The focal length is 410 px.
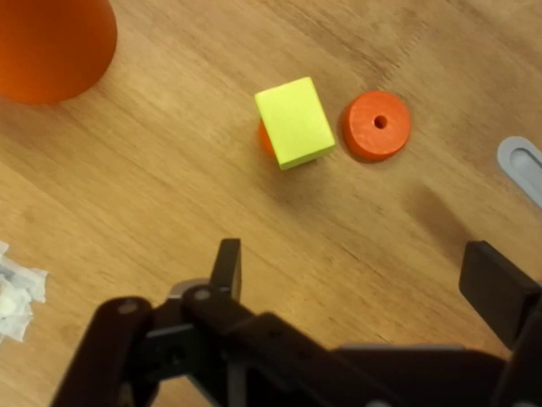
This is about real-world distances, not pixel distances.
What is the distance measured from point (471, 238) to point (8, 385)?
0.253m

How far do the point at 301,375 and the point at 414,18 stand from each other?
0.755 ft

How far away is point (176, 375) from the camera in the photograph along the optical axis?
0.117 m

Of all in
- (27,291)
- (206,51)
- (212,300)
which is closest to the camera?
(212,300)

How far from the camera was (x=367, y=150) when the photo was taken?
0.221 m

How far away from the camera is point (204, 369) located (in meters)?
0.116

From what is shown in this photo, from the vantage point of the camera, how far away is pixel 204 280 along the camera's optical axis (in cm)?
13.6

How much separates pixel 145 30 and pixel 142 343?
0.180 metres

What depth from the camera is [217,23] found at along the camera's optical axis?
0.747 ft

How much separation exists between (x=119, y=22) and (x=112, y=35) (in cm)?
1.3

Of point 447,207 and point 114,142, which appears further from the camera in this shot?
point 447,207

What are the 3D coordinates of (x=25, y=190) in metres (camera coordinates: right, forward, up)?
(-0.123, 0.208, 0.006)

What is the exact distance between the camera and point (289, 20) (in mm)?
233

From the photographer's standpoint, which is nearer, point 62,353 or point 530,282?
point 530,282

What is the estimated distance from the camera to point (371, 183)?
231mm

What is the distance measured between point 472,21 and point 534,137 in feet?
0.257

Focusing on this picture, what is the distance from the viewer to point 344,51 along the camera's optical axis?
0.773 feet

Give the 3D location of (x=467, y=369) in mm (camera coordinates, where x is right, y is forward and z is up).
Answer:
(42, 89, -36)

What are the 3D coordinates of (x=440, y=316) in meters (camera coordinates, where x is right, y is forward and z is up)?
(0.094, 0.230, -0.063)

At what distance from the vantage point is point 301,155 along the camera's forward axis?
18.6cm

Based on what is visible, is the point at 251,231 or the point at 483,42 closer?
the point at 251,231

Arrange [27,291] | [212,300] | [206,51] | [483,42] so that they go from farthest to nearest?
1. [483,42]
2. [206,51]
3. [27,291]
4. [212,300]

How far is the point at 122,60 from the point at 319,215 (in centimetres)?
13.3
